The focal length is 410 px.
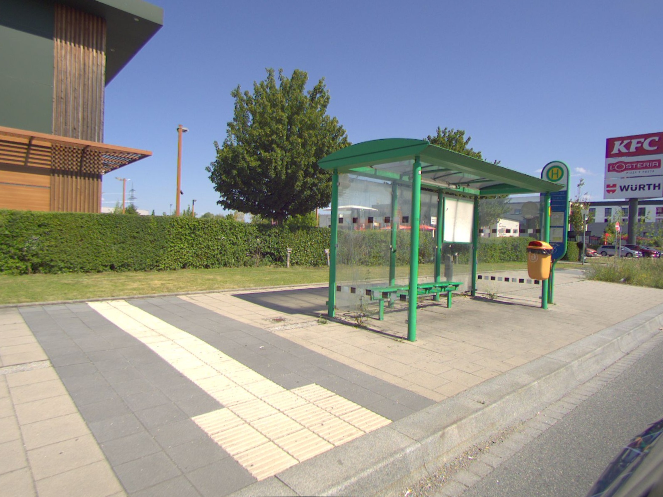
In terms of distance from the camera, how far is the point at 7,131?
12.3m

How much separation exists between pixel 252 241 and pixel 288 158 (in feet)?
9.14

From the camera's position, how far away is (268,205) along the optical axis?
45.5 feet

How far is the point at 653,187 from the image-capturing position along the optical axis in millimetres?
71605

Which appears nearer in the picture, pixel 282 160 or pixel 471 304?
pixel 471 304

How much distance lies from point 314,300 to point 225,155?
700 centimetres

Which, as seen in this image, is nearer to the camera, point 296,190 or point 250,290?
point 250,290

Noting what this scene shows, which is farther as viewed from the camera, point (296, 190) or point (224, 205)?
point (224, 205)

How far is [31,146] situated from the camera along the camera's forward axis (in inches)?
533

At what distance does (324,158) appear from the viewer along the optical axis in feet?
20.9

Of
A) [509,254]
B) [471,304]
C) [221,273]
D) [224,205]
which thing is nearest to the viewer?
[471,304]

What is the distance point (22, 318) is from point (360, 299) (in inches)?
193

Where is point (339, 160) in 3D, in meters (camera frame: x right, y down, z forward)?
(0.12, -1.28, 6.16)

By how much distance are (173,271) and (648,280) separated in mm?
15250

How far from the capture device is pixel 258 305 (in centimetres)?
686

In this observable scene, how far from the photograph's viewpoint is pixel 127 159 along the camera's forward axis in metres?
16.7

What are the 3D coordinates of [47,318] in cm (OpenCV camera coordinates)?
(-372, 88, 518)

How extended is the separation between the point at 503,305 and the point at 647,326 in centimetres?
222

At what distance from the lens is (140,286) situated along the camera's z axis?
7945 millimetres

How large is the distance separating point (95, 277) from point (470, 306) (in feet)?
25.9

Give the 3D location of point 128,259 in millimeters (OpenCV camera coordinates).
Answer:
(-5189, 274, 10208)

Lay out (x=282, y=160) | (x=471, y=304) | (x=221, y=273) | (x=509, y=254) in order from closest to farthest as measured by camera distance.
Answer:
(x=471, y=304), (x=221, y=273), (x=282, y=160), (x=509, y=254)

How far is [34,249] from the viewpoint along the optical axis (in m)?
8.81
